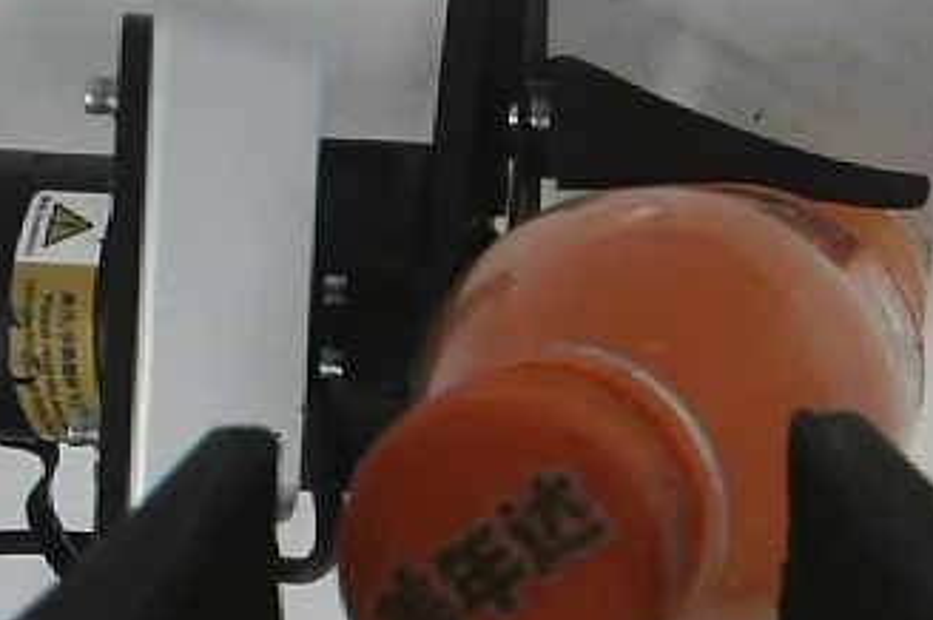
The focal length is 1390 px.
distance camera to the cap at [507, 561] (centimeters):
10.7
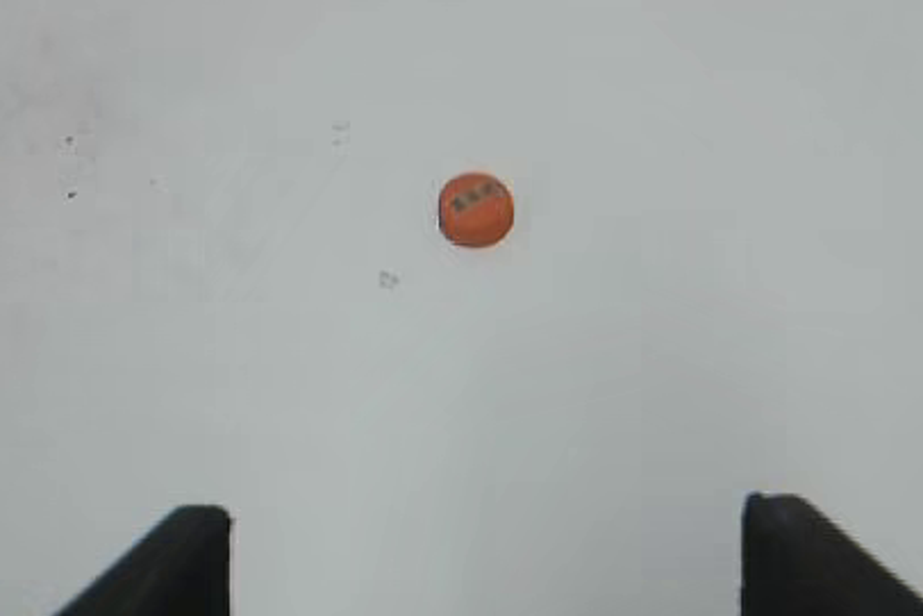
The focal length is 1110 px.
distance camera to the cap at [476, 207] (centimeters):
41.3
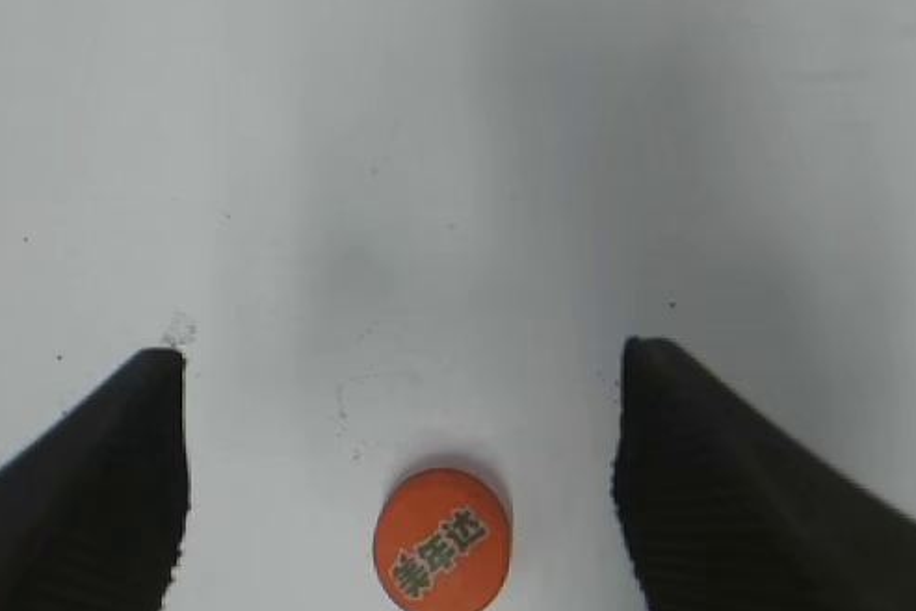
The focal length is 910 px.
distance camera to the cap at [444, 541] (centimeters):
17.3
